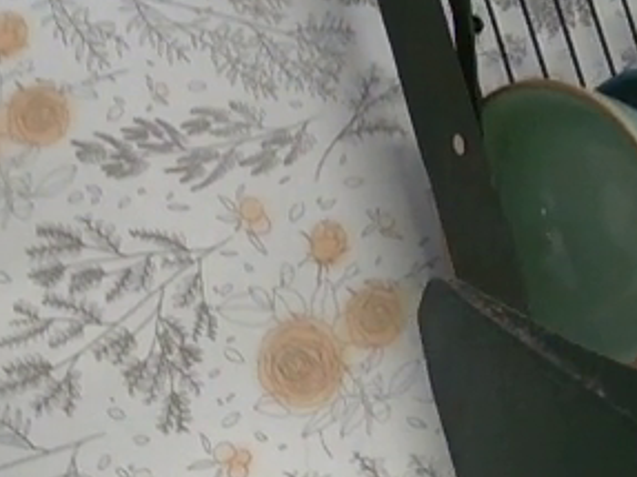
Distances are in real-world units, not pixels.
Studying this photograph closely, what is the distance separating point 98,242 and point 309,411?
11.9 centimetres

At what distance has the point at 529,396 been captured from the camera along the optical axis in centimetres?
11.3

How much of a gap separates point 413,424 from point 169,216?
0.472 ft

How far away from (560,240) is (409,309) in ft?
0.284

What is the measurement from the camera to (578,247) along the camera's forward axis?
0.343 meters

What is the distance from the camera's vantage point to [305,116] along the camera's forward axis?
1.332ft

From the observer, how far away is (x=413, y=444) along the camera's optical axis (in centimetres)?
40.5

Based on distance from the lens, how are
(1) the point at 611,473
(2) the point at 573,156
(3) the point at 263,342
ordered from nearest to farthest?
1. (1) the point at 611,473
2. (2) the point at 573,156
3. (3) the point at 263,342

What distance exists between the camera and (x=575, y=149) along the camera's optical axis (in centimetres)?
33.7

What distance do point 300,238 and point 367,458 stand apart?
101 mm

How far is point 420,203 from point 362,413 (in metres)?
0.100

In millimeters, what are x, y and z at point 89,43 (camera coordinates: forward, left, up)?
(378, 102, 88)

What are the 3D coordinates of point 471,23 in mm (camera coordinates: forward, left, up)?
(347, -58, 84)

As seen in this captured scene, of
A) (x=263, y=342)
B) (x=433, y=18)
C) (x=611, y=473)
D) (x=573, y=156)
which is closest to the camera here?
(x=611, y=473)

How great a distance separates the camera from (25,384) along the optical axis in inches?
13.97

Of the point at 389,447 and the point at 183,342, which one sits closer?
the point at 183,342

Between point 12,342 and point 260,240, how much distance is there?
118mm

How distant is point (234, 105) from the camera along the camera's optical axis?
39.6 centimetres

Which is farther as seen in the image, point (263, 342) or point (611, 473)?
point (263, 342)

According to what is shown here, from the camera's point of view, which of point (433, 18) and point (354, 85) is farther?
point (354, 85)

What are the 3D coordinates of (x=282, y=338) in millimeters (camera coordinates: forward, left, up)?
(392, 17, -44)

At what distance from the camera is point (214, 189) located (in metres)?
0.389

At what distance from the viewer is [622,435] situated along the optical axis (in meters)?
0.091
